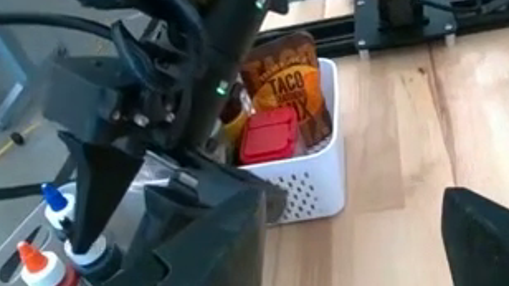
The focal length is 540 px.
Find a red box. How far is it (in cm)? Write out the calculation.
Position in the image: (268, 136)
Edge pixels: (242, 139), (296, 131)
Apparent span = √((296 − 242)² + (139 − 131)²) = 55 px
True span ≈ 4.8 cm
Depth = focal length × true span ÷ apparent span = 540 × 4.8 ÷ 55 = 47.1 cm
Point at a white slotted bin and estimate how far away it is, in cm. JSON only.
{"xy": [309, 176], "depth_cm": 45.0}
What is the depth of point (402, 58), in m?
0.659
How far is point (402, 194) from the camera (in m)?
0.493
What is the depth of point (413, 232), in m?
0.457
